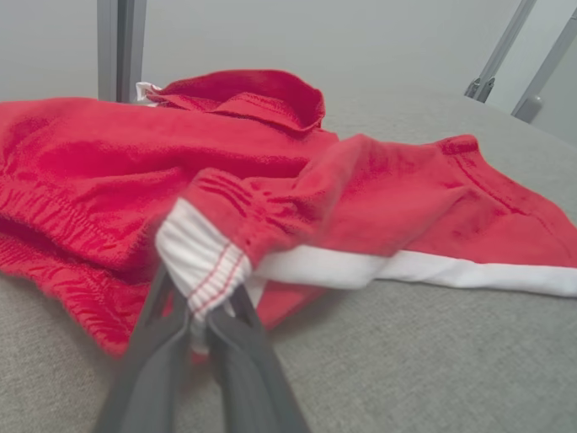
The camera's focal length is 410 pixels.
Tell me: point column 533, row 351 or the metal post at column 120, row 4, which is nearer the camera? point column 533, row 351
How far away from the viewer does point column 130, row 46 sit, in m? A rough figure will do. approx. 0.57 m
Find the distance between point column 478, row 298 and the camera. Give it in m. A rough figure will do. approx. 0.22 m
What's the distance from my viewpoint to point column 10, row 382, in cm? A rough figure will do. approx. 12 cm
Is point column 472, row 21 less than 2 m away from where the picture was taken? yes
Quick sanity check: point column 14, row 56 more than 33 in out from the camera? no
